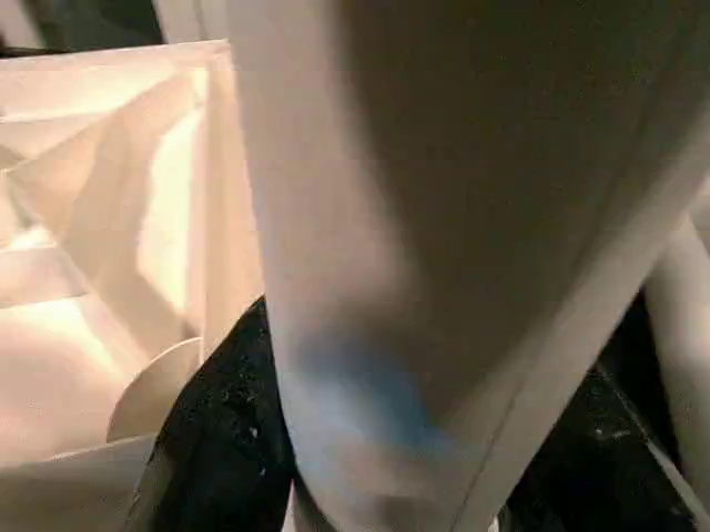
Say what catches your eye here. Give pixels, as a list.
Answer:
- standing leg (388, 277)

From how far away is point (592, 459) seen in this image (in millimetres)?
63

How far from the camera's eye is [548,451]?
6.8 cm

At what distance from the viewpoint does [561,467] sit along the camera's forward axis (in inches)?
2.61

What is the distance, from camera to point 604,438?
0.209 ft
